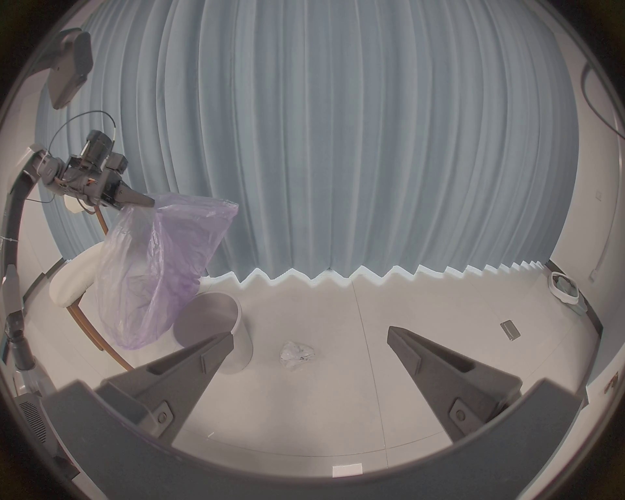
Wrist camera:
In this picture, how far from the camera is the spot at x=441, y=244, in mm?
755

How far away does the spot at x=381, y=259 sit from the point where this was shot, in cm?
80.4

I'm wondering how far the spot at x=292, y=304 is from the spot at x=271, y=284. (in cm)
18.1

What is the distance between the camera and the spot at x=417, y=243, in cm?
76.4

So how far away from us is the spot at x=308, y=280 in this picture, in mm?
890

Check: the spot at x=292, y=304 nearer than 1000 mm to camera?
Yes

